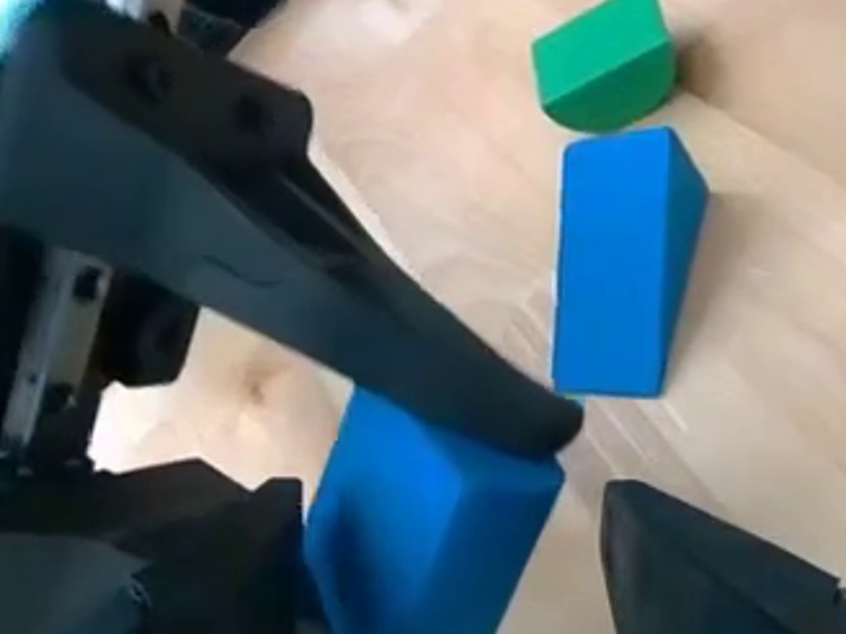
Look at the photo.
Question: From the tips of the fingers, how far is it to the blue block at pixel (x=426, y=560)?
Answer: 0.015 meters

